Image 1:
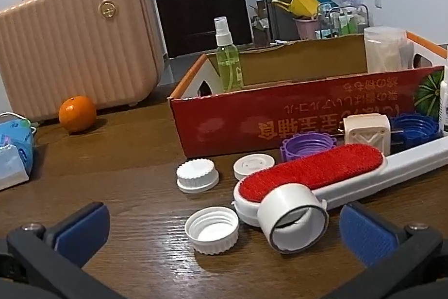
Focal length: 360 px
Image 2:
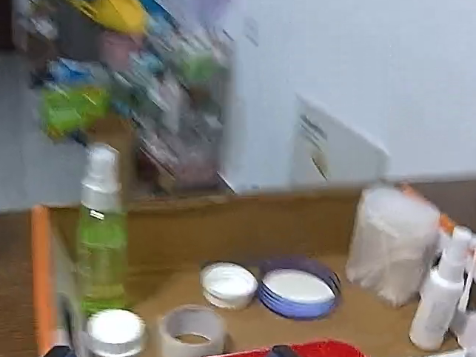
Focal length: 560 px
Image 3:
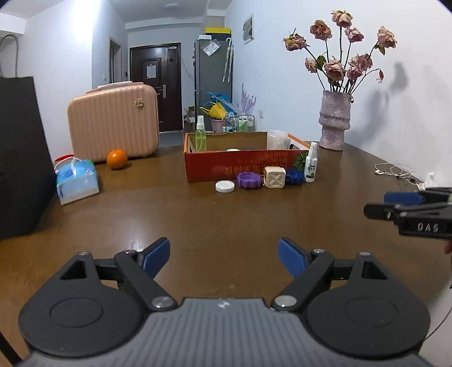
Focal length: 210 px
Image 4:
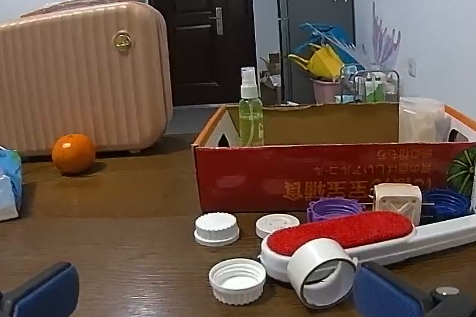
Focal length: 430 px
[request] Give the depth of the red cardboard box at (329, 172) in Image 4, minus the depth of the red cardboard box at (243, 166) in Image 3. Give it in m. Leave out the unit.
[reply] -0.069
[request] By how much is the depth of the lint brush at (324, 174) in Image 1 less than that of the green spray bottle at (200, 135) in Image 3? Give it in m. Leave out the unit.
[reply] 0.338
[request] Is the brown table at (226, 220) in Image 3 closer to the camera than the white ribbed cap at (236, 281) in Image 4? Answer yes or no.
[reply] No.
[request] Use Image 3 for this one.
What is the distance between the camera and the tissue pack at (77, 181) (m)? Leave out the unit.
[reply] 0.385
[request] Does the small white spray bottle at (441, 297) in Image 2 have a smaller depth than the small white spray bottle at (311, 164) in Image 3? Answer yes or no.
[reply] Yes.
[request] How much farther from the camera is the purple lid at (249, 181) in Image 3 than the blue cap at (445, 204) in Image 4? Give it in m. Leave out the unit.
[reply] 0.069
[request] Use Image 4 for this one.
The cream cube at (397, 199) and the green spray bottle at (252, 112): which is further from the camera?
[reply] green spray bottle
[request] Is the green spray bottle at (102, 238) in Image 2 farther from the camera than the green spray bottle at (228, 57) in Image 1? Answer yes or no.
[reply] No.
